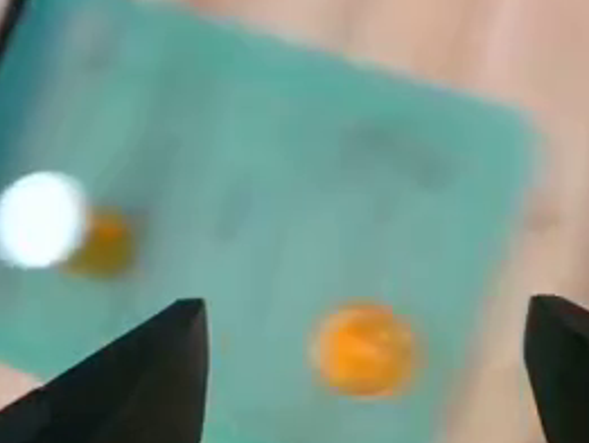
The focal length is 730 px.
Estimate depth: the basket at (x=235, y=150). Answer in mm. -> 404 millimeters
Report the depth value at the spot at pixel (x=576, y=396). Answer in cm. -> 8.8 centimeters
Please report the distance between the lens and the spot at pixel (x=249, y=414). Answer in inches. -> 14.6 inches
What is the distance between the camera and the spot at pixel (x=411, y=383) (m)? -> 0.357 meters
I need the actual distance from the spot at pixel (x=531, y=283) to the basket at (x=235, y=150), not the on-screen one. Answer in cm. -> 17.1 centimeters
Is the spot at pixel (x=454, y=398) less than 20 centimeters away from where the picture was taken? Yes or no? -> no
